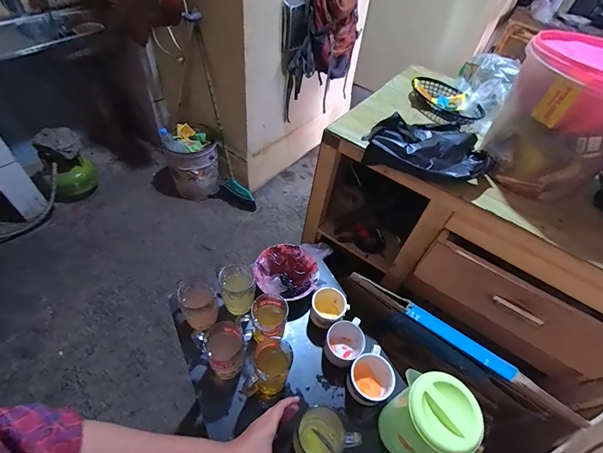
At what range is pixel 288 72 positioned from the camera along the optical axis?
181.7 cm

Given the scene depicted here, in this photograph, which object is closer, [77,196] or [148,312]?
[148,312]

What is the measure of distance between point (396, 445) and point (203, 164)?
5.474 ft

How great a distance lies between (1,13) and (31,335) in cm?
186.0

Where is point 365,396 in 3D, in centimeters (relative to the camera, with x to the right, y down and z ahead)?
(12.5, 33.5, 62.4)

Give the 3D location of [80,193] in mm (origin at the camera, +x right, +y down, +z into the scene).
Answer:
(-1406, -208, 2012)

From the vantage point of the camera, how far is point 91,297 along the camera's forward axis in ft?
5.013

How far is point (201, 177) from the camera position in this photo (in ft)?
6.386

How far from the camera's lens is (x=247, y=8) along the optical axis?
1395 millimetres

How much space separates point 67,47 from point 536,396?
246.4 centimetres

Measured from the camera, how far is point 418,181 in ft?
2.237

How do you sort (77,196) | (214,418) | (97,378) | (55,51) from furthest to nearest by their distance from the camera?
(77,196) → (55,51) → (97,378) → (214,418)

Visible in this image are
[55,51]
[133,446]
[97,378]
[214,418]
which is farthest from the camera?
[55,51]

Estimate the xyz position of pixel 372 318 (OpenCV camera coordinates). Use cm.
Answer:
(23.0, 29.8, 103.3)

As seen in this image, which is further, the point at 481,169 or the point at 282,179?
the point at 282,179

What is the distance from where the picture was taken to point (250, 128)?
181.0cm

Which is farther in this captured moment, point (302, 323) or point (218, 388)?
point (302, 323)

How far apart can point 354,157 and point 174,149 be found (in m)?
1.453

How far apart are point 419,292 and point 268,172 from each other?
1.463 meters

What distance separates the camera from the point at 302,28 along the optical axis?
1.695 m

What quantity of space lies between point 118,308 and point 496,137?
1.655 metres

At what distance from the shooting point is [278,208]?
6.912 ft

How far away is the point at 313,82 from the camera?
6.079ft
